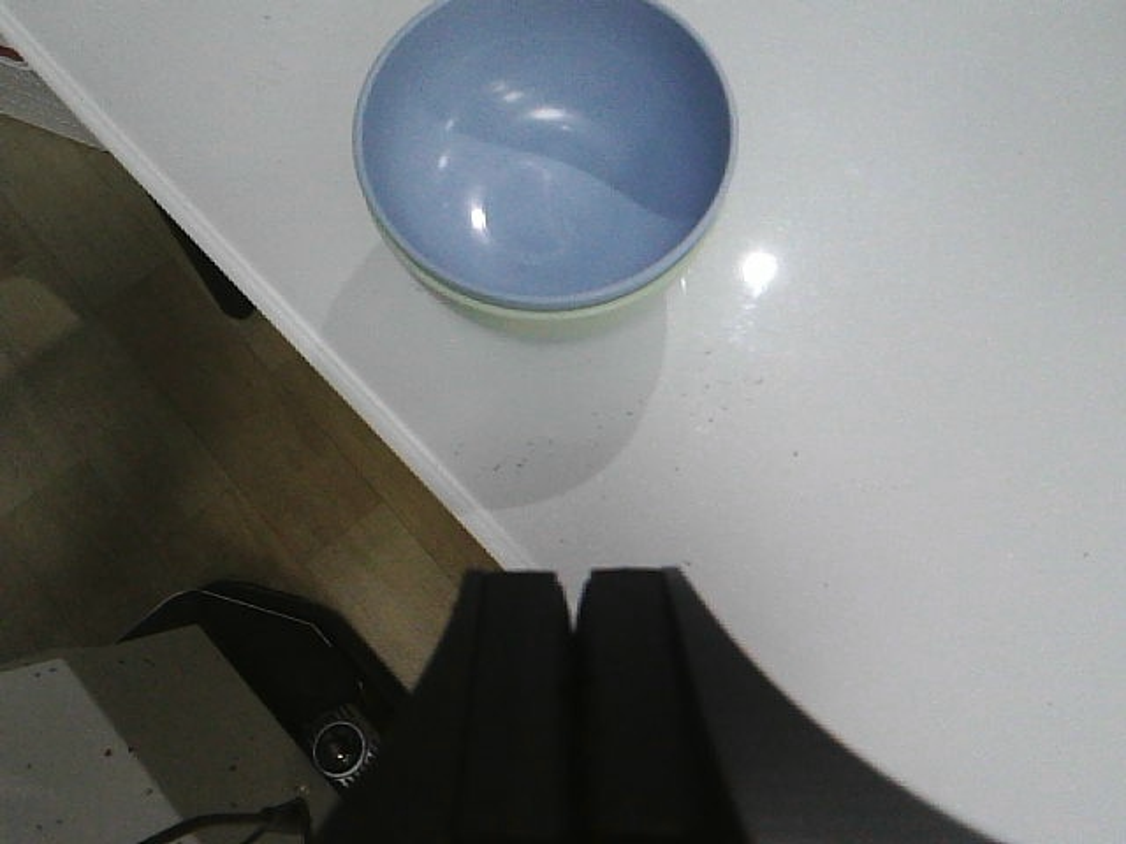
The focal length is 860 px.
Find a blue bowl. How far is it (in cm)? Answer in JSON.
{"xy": [546, 141], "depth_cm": 36.2}
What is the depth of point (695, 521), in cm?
32.5
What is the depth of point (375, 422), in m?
0.339
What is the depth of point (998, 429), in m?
0.340
